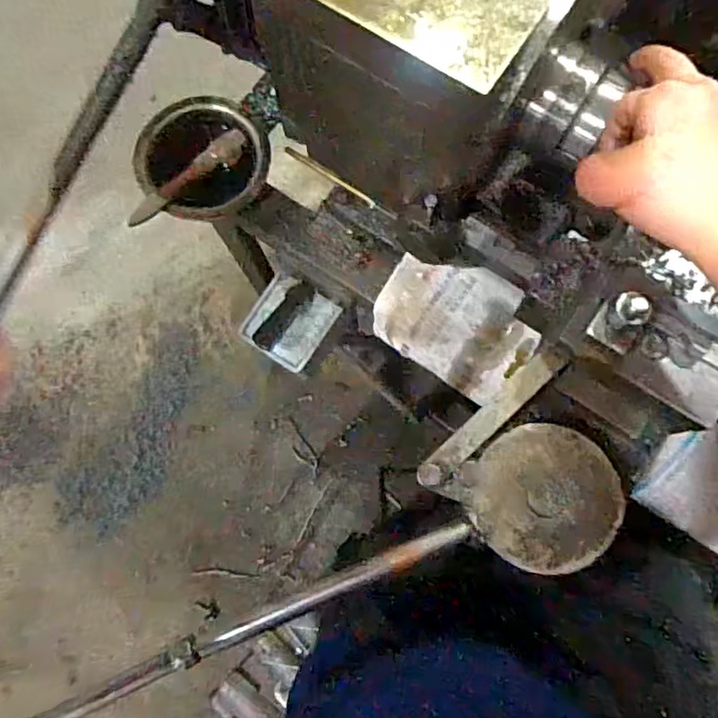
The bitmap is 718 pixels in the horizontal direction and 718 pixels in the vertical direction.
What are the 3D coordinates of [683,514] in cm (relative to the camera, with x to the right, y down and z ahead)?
(30.9, 14.8, 55.1)

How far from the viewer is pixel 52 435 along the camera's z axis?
1.373 m

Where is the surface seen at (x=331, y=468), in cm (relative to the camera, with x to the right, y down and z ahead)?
(-6.1, 24.3, 128.7)

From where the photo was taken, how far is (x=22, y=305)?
1.346 m

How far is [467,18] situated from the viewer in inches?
13.05

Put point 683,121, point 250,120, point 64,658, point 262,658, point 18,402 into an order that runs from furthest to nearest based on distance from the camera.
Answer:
point 18,402 → point 64,658 → point 262,658 → point 250,120 → point 683,121

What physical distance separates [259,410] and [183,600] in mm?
437

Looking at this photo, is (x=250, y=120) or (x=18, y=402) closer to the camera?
(x=250, y=120)

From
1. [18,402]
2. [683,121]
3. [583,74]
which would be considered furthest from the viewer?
[18,402]

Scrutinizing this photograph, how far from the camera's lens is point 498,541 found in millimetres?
396

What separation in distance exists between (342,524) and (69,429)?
70.0 cm

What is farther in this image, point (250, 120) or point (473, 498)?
point (250, 120)

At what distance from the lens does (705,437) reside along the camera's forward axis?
531mm

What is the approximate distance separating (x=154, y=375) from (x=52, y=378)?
24.7cm

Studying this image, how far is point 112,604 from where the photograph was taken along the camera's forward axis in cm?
123.9

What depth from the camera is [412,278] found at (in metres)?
0.592

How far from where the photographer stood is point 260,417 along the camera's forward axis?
4.356ft

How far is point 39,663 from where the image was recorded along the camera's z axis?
1.159 m

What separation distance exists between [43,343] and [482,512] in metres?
1.281

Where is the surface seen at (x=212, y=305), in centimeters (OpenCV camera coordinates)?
(-35.2, -12.7, 138.9)

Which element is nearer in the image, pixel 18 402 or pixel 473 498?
pixel 473 498

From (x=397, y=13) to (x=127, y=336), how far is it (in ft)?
3.983

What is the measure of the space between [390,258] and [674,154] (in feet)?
1.103
